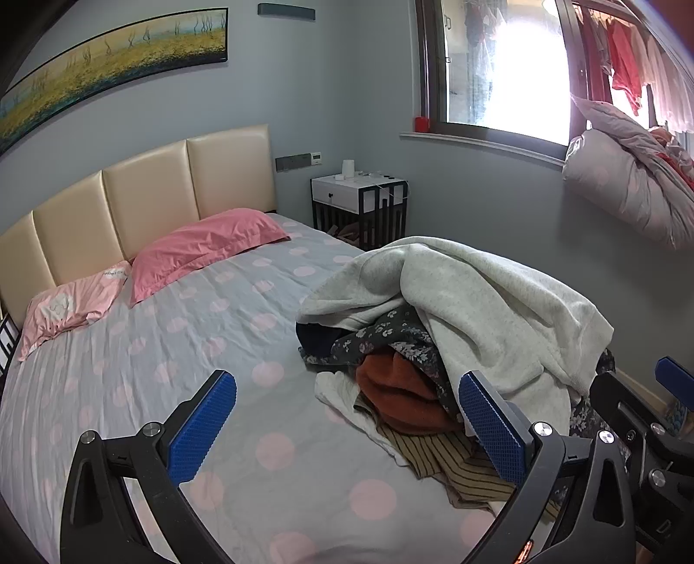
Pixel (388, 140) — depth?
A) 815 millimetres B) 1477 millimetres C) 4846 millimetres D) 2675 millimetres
B
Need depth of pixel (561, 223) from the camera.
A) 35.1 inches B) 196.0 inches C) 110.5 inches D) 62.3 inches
A
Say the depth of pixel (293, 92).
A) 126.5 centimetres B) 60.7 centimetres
A
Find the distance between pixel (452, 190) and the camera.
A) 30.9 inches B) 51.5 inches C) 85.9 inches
B
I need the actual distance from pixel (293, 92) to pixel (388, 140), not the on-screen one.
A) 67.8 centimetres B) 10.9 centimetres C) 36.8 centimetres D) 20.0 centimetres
A
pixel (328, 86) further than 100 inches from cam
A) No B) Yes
A
